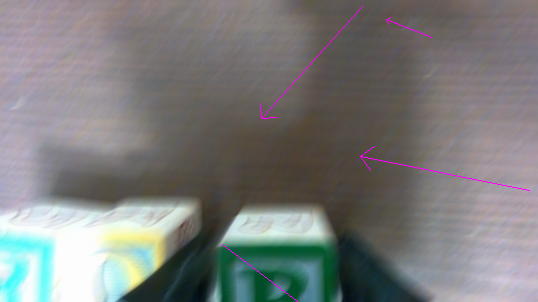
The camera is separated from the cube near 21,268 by 7.3 cm.
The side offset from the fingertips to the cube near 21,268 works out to 6.7 cm to the left.
